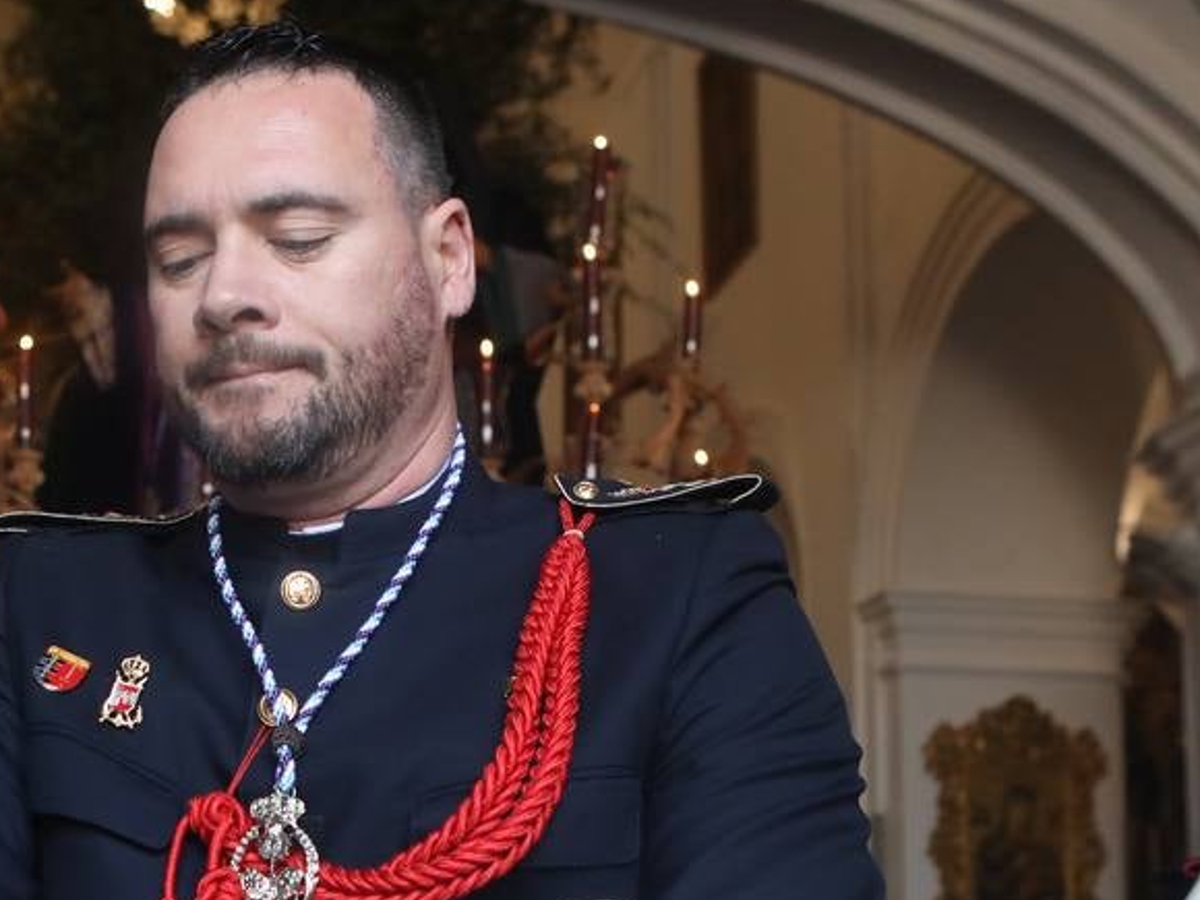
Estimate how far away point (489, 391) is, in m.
4.773
